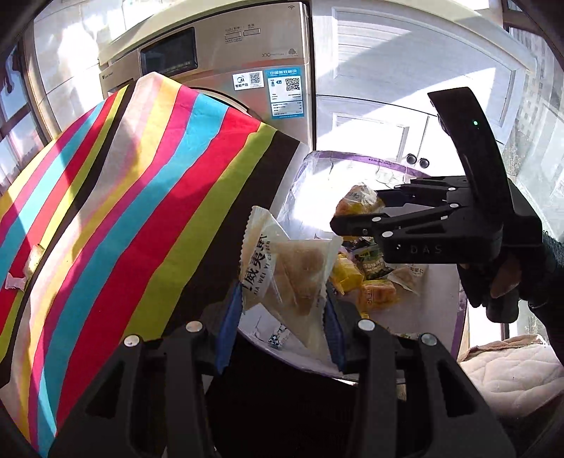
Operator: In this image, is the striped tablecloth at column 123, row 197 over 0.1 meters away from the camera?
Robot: Yes
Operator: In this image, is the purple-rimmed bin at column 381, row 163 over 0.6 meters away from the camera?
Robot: No
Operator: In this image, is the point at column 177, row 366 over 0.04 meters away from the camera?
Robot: Yes
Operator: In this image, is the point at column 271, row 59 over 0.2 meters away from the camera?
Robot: Yes
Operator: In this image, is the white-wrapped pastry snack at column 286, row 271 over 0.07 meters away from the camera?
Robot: Yes
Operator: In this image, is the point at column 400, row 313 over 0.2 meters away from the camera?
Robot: Yes
